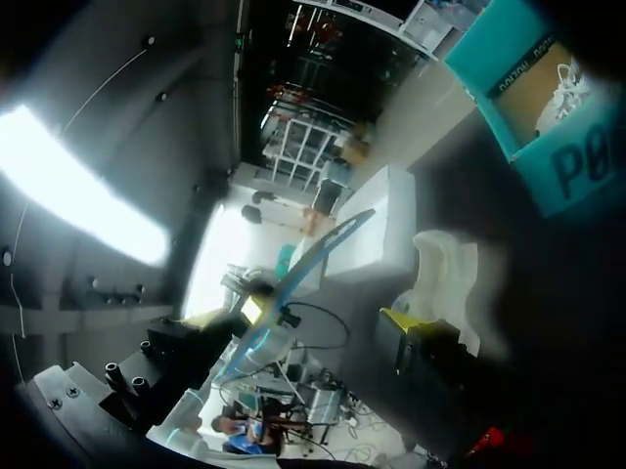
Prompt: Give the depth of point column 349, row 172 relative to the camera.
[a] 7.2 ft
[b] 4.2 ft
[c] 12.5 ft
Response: c

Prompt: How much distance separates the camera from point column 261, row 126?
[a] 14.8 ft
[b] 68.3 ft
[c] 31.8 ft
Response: a

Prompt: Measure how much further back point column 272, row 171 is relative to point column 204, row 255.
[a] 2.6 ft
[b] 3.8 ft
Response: a

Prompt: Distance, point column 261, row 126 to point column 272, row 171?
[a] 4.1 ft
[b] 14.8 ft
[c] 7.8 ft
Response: a

